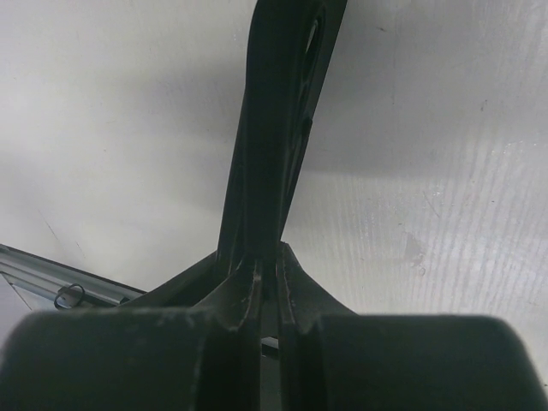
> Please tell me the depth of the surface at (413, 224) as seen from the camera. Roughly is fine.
~0.17 metres
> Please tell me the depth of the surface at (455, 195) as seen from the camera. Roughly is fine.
~0.15 metres
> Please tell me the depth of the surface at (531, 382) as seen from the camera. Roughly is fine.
~0.03 metres
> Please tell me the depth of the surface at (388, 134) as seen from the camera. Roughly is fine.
~0.15 metres
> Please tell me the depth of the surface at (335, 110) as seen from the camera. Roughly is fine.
~0.15 metres
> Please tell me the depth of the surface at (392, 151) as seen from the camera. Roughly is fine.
~0.15 metres
